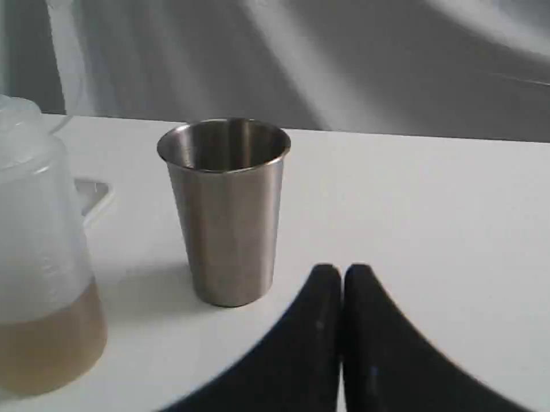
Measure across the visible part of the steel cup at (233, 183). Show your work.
True size ≈ 13.9 cm
Opposite edges: (216, 119), (263, 294)
Size in pixels = √((263 − 216)² + (294 − 119)²) = 181 px
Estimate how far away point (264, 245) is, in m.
0.38
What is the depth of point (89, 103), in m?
1.00
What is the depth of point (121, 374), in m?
0.33
